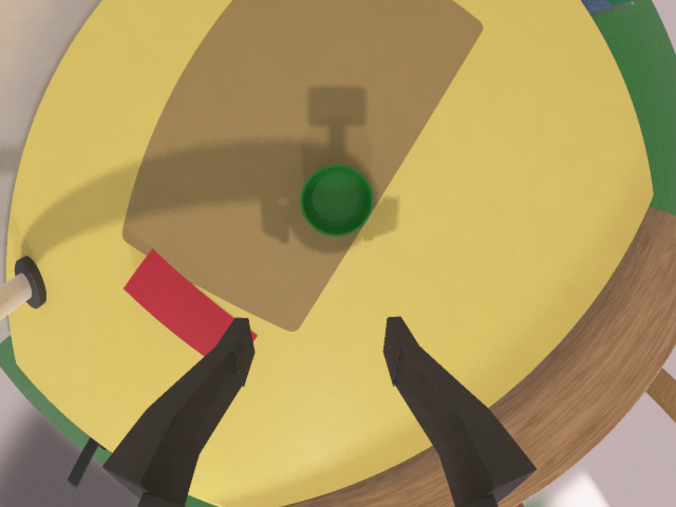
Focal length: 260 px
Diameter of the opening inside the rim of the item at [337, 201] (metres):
0.06
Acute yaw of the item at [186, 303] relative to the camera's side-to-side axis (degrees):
44
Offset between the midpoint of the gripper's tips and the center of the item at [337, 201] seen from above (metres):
0.05
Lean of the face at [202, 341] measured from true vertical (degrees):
57
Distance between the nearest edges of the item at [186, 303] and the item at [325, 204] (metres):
0.14
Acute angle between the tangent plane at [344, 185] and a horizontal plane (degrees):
1
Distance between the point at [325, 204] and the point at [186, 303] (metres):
0.18
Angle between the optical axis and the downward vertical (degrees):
20
